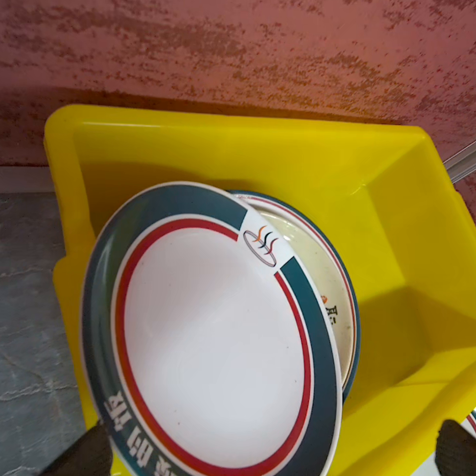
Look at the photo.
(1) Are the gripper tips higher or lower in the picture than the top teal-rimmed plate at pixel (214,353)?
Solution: Lower.
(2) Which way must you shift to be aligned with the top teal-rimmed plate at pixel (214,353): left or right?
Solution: Left.
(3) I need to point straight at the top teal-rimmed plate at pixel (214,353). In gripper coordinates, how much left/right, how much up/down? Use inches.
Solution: Left by 1.3 in; down by 1.8 in.
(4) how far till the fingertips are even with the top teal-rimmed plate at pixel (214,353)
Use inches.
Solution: Approx. 3.2 in.
